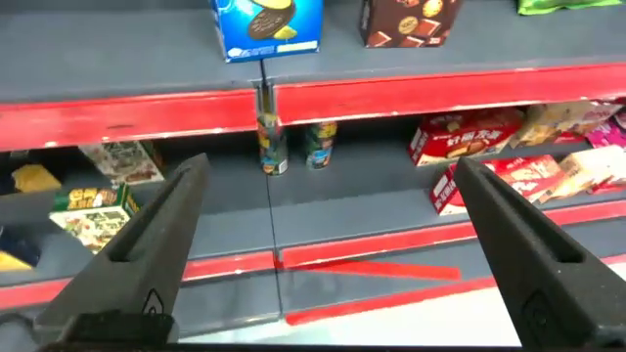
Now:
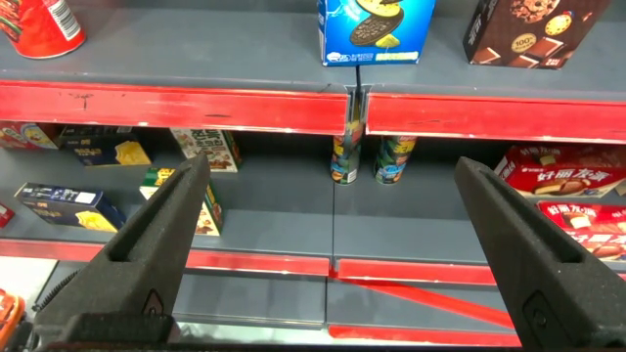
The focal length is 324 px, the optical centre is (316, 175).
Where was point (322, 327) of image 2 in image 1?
[279, 317]
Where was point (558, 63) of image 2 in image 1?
[439, 41]
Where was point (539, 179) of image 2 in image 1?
[449, 144]
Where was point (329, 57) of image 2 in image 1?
[230, 53]
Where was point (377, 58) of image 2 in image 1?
[278, 50]
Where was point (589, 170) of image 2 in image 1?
[486, 131]
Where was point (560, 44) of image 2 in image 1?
[438, 24]
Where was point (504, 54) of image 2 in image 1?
[393, 36]
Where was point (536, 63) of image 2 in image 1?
[422, 42]
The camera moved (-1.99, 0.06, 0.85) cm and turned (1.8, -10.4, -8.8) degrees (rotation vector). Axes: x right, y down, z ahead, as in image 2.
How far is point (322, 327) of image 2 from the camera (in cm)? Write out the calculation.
Match in image 1: (279, 317)
Lens distortion: small
Corrected for the turn = (279, 317) rotated by (-1.8, 10.4, 8.8) degrees = (316, 325)
Disparity in x = 316 - 322 = -6 px, too small to triangulate
Depth by eye ≈ 89.2 cm
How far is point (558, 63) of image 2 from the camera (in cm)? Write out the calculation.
Match in image 1: (439, 41)
Lens distortion: small
Corrected for the turn = (439, 41) rotated by (-1.8, 10.4, 8.8) degrees = (531, 67)
Disparity in x = 531 - 558 = -27 px
Pixels from centre = 531 - 316 = 215 px
Depth = (focal length * move right - pixels from centre * move ahead) / disparity = (324 * (-1.99) - 215 * 0.85) / (-27) = (-644.76 - 182.75) / (-27) = -827.51 / (-27) = 30.6 cm
